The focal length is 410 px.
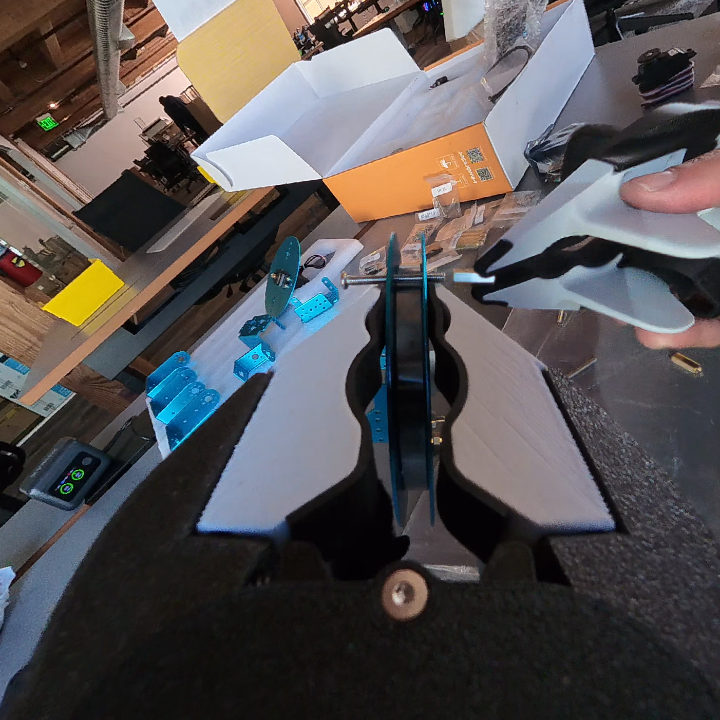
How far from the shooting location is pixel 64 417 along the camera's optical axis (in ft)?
11.968

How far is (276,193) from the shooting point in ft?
4.555

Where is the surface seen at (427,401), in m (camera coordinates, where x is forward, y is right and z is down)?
(0.126, 0.021, 0.012)

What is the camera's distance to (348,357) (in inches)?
3.92

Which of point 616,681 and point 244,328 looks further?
point 244,328

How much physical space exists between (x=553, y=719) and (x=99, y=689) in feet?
0.157

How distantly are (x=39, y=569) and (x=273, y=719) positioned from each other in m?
0.643

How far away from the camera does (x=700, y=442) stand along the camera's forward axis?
0.653ft

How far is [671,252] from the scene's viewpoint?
0.389ft

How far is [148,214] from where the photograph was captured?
2.132m

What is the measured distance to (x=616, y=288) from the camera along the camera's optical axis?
156 millimetres

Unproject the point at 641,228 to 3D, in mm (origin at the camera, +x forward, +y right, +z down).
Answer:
(126, 96, -45)

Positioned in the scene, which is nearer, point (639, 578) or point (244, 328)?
point (639, 578)

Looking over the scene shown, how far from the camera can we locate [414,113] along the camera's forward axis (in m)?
0.643

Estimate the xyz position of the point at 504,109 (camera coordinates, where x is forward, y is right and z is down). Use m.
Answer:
(0.409, 0.156, -0.273)

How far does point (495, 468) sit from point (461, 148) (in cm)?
44.3

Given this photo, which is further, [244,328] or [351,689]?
[244,328]

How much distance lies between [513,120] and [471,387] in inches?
18.03

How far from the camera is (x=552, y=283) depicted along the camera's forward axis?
0.509 ft

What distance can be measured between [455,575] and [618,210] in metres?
0.208
